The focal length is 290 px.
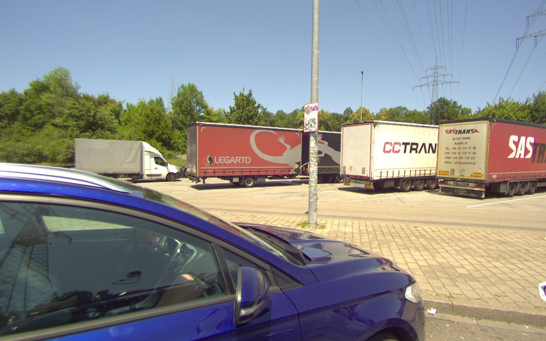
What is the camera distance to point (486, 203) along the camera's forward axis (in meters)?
12.6

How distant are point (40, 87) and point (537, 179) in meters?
60.4

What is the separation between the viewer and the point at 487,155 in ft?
47.0

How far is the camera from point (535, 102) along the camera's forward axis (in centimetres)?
3519

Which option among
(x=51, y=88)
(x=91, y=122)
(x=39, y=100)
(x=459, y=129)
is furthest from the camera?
(x=39, y=100)

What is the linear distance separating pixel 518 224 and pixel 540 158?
14195 mm

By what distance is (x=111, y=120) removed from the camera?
133ft

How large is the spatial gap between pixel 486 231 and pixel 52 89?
1966 inches

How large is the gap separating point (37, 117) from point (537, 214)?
2041 inches

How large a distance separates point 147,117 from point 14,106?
1845cm

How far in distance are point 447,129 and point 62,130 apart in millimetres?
40652

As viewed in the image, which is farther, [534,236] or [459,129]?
[459,129]

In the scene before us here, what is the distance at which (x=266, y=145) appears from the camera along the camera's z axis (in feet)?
64.6

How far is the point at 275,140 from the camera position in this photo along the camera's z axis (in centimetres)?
2006

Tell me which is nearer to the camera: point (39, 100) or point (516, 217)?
point (516, 217)

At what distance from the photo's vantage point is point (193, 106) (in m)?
41.1

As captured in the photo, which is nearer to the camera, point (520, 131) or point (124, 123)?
point (520, 131)

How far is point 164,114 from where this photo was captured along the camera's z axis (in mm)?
37139

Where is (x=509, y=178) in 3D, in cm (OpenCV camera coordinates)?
(1302, 41, 1555)

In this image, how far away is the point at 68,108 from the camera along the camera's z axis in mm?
35864

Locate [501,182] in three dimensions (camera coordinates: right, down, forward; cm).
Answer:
(1233, 60, 1524)

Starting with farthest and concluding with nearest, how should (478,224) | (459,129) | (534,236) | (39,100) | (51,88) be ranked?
(39,100) → (51,88) → (459,129) → (478,224) → (534,236)

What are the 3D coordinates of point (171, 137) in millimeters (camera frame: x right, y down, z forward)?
(-14198, -4446, 40011)
